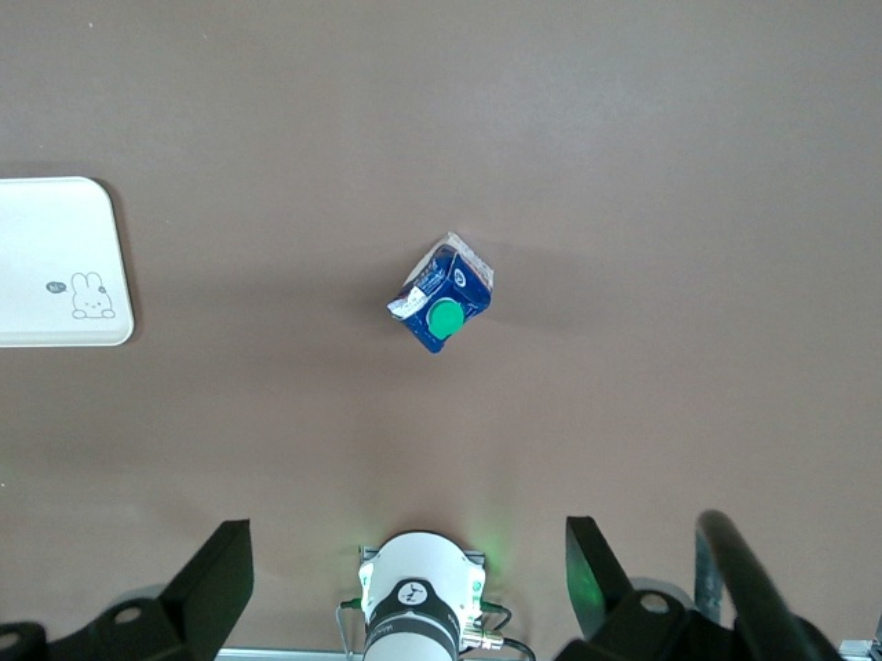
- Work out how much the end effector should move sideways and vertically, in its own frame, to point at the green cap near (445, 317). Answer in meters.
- right 0.015 meters; up 0.035 meters
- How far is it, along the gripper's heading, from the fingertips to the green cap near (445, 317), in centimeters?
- about 33.3 centimeters
